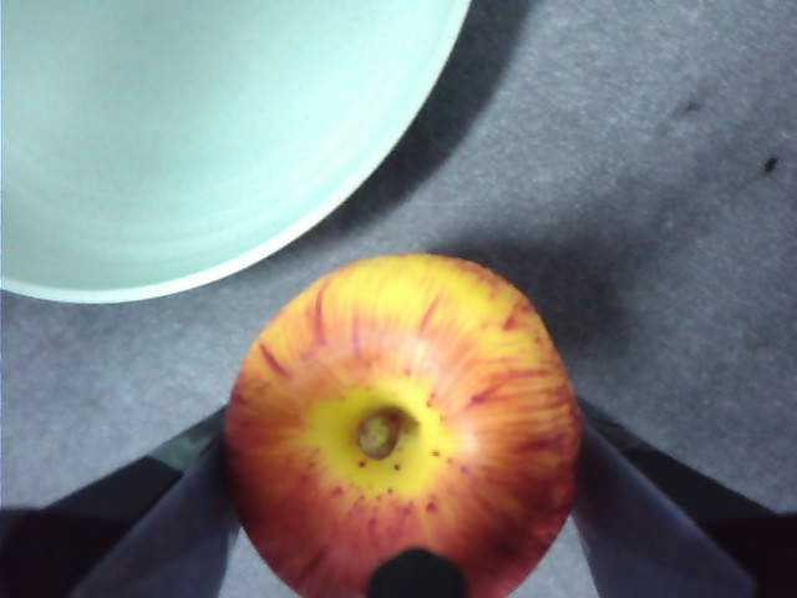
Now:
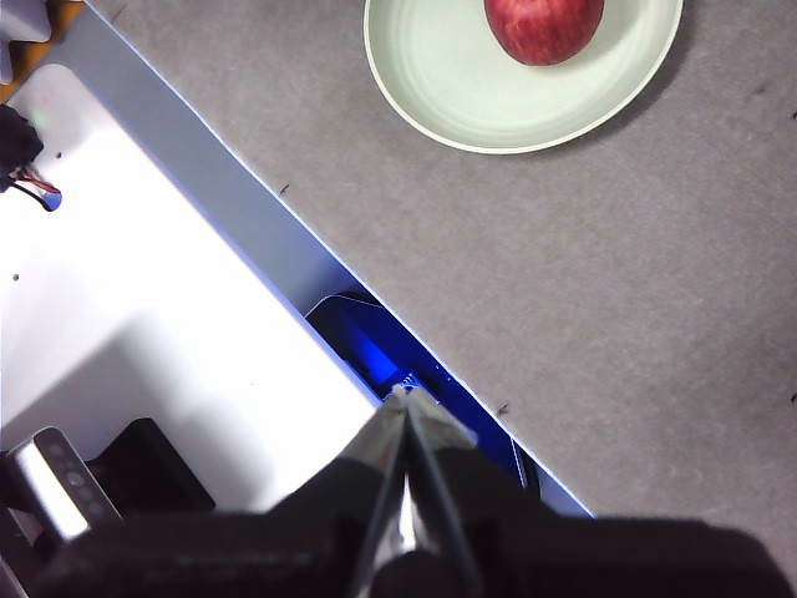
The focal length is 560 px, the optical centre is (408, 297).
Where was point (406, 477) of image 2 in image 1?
on the gripper
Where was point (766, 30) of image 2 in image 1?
out of view
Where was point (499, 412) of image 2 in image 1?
out of view
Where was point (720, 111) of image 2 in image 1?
[603, 162]
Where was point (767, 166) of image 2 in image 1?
[714, 289]
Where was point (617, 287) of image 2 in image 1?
hidden
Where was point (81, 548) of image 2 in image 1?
on the gripper
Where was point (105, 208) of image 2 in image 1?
out of view
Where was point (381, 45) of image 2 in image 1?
out of view
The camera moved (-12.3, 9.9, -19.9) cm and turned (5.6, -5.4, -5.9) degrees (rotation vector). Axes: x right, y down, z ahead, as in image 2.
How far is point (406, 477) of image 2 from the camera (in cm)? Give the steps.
Match in image 1: it moves with the camera, so can't triangulate
Depth by eye ≈ 11.9 cm
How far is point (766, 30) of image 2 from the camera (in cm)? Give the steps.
Match in image 1: out of view, so can't triangulate
Depth by eye ≈ 34.5 cm
